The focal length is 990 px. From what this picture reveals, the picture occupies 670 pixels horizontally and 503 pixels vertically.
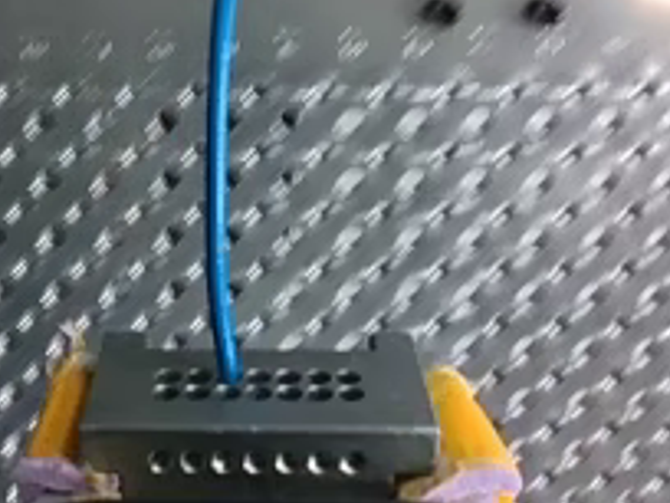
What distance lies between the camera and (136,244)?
0.326 meters

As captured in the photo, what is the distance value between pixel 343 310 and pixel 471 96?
0.270 feet

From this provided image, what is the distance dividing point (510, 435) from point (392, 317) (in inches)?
2.43

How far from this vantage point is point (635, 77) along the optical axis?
313mm

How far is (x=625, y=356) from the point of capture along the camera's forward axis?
346 millimetres

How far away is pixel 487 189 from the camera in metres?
0.324

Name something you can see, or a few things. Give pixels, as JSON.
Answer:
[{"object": "grey connector", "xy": [254, 412]}, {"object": "blue cable", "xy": [221, 136]}]

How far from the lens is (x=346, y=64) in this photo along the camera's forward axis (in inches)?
12.14

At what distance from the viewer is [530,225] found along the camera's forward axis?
32.9cm

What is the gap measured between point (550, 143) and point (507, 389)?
8.7cm

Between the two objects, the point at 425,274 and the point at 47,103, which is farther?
the point at 425,274

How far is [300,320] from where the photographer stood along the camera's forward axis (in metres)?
0.337

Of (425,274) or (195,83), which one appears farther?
(425,274)

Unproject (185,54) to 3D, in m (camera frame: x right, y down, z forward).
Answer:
(-0.047, -0.061, 0.305)

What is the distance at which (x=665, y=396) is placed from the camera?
1.155ft

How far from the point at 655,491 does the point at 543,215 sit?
11.4 cm

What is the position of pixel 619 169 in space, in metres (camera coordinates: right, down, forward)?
(0.090, -0.026, 0.323)

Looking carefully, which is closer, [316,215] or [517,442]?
[316,215]
